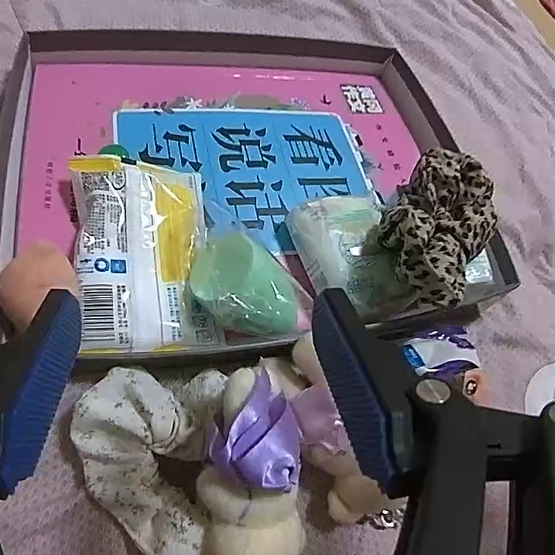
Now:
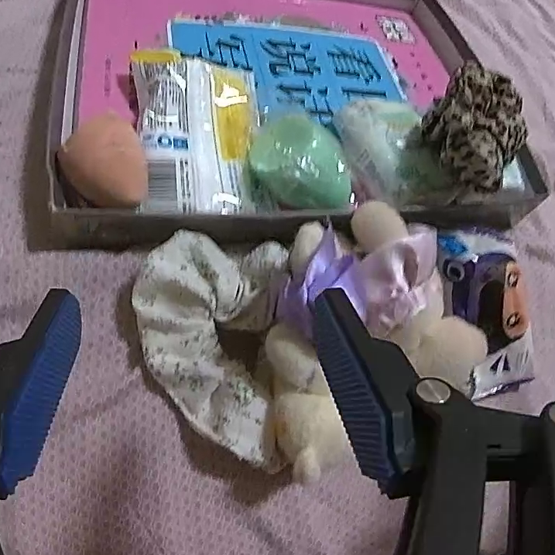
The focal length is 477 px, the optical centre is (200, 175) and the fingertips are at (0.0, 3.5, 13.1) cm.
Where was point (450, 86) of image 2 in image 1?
[414, 177]
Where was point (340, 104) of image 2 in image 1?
[294, 202]
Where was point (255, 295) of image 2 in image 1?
[190, 432]
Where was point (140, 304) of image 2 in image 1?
[78, 439]
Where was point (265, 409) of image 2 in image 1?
[201, 535]
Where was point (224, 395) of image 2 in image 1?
[162, 522]
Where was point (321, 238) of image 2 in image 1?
[252, 387]
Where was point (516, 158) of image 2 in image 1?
[485, 250]
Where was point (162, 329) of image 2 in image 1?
[101, 460]
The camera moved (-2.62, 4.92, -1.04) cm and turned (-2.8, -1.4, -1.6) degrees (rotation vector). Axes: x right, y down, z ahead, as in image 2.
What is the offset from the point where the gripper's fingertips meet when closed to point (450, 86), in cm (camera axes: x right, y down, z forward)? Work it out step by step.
In image 1: (414, 177)
Lens distortion: too large to triangulate
Estimated depth ≈ 26.8 cm
Right of the camera ≈ 15.9 cm
Down from the camera ≈ -5.6 cm
From the fingertips = (right, down, depth) - fingertips = (15.9, -5.6, 26.8) - (0.0, 3.5, 13.1) = (15.9, -9.1, 13.7) cm
Would closing now pinch that exact spot? no
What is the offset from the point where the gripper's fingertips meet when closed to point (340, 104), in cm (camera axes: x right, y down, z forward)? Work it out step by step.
In image 1: (294, 202)
Lens distortion: small
Corrected for the turn = (294, 202) rotated by (2.8, 1.4, 1.6) degrees = (306, 182)
Shift in y = 182 - 104 = 78 px
Pixels from centre = 182 - 175 = 7 px
Depth = (focal length · move down - pixels from centre · move ahead) / shift = (477 · 4.92 - 7 · (-1.04)) / 78 = (2346.84 - (-7.28)) / 78 = 2354.12 / 78 = 30.2 cm
Right of the camera ≈ 9.2 cm
Down from the camera ≈ -4.6 cm
From the fingertips = (right, down, depth) - fingertips = (9.2, -4.6, 30.2) - (0.0, 3.5, 13.1) = (9.2, -8.1, 17.1) cm
Would closing now pinch that exact spot? no
